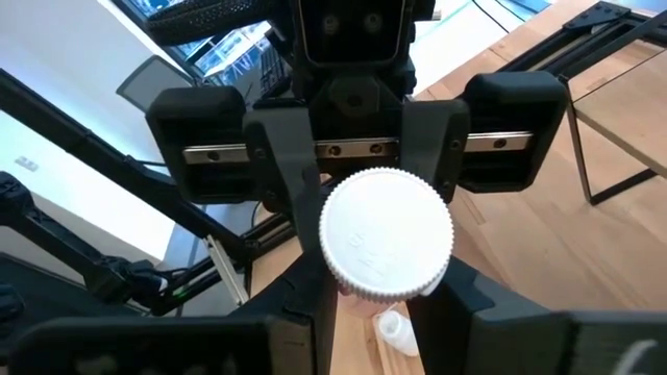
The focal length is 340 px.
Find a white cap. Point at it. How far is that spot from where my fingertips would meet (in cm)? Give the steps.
Where the fingertips would meet: at (373, 244), depth ≈ 10.9 cm
White cap: at (386, 219), depth ≈ 7.0 cm
Forward = object depth - fingertip depth = 7.0 - 10.9 = -3.9 cm
Right of the fingertips ≈ -0.1 cm
Down from the fingertips ≈ -1.2 cm
Straight-line distance = √(forward² + right² + down²) = √((-3.9)² + (-0.1)² + (-1.2)²) = 4.1 cm
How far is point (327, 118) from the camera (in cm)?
15.0
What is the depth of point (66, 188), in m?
2.491
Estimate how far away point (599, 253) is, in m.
0.341
